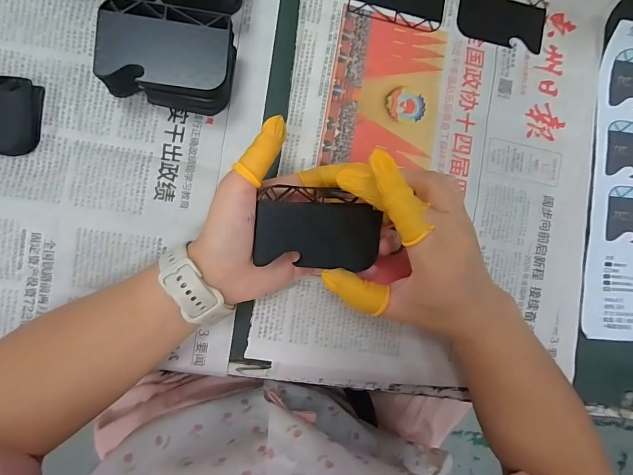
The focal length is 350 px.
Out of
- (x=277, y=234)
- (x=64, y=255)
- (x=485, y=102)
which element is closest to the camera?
(x=277, y=234)

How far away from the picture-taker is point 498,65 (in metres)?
0.319

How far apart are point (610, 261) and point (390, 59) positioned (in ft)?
0.928

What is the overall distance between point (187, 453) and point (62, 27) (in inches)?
13.17

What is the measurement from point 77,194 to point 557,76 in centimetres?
42.3

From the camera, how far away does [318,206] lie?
24.6 cm

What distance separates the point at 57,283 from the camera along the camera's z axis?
27.0cm

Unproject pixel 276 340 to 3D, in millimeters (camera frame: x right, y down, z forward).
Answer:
(-32, 81, 280)

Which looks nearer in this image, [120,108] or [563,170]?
[120,108]

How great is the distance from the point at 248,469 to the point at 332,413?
0.125m

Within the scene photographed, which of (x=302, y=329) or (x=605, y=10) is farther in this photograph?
(x=605, y=10)

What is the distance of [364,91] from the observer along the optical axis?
29.7 cm

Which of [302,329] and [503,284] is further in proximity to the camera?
[503,284]

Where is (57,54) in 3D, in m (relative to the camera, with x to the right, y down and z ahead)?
(-0.199, -0.140, 0.269)

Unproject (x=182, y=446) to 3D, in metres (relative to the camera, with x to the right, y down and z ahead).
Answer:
(-0.100, 0.156, 0.267)

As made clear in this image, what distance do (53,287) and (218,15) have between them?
0.235 m

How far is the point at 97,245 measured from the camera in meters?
0.273

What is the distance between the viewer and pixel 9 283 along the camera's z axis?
0.864ft

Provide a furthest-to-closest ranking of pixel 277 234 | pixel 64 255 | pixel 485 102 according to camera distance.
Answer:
1. pixel 485 102
2. pixel 64 255
3. pixel 277 234

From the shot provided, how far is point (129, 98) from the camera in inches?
10.95

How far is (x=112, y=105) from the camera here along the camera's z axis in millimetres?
277

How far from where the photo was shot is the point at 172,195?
280 millimetres

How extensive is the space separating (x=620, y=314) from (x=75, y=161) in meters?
0.498
